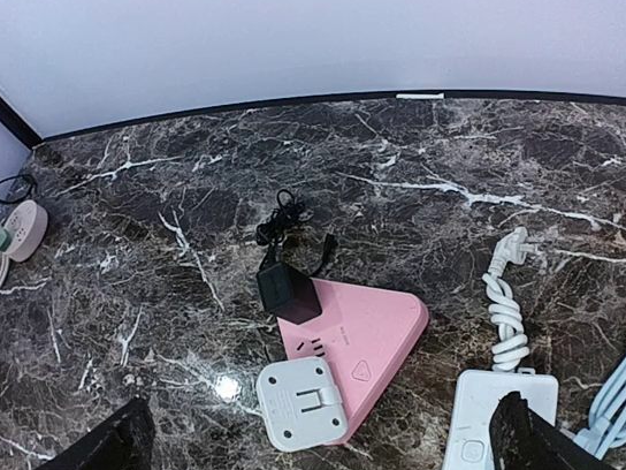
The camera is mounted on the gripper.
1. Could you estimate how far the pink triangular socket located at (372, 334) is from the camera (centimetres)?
Estimated at 28.8 centimetres.
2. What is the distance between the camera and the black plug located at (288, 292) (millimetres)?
Its depth is about 279 millimetres.
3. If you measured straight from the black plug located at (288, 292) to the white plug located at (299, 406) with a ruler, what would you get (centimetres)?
approx 8.2 centimetres
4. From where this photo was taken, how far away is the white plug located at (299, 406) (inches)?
Somewhere near 10.1 inches.
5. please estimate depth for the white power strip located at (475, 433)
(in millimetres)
Around 243 millimetres.
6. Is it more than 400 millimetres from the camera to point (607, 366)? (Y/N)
N
